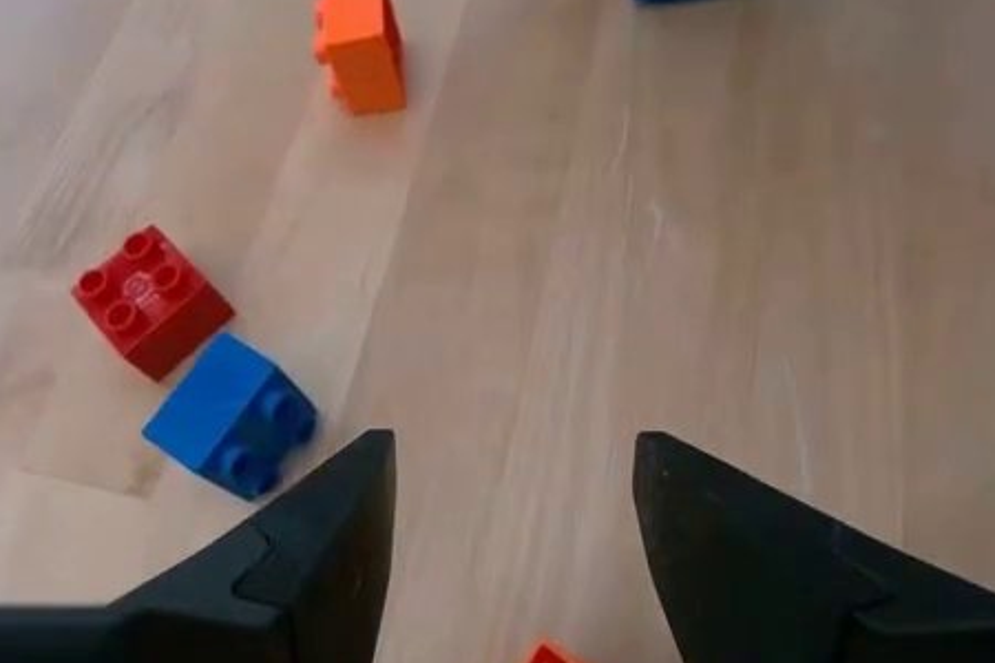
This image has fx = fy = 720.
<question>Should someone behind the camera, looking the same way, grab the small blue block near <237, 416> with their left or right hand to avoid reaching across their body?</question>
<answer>left</answer>
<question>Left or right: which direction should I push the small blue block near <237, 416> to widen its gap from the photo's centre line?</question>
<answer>left</answer>
